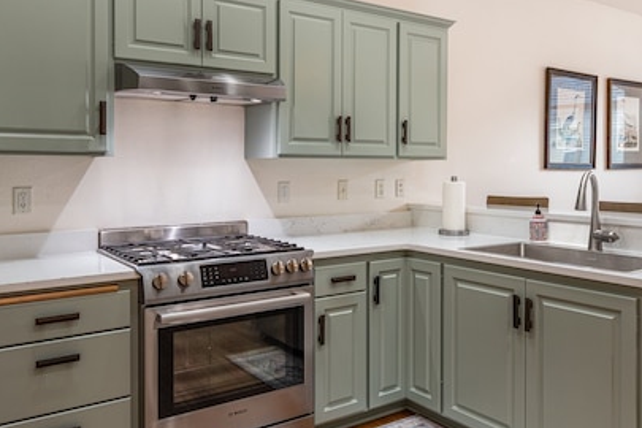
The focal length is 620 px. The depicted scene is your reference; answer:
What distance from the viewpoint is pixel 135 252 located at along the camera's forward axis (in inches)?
105

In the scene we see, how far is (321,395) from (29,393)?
124cm

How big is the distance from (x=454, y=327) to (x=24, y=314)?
1.79m

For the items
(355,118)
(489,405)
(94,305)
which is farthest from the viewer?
(355,118)

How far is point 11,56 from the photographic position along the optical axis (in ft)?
7.71

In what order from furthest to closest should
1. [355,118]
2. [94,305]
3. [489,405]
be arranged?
[355,118]
[489,405]
[94,305]

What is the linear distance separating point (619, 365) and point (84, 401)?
1.92 m

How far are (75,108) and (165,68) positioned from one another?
415mm

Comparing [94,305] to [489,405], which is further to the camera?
[489,405]

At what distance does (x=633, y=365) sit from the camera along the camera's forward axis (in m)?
2.17

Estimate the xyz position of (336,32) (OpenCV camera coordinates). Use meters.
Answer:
(0.08, -0.93, 3.21)

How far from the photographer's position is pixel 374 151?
3407 mm

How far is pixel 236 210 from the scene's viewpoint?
332 centimetres

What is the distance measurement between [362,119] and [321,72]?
1.17ft

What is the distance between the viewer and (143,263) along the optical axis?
2374 mm

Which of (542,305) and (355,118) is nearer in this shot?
(542,305)

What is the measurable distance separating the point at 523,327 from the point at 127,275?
1.59 m

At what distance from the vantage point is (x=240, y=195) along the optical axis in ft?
10.9

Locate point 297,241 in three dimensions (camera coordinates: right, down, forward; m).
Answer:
(-0.12, 0.15, 3.27)

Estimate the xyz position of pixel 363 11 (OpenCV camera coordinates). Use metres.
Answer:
(0.23, -1.07, 3.32)

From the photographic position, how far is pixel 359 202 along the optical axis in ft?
12.6

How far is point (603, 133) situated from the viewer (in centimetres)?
525
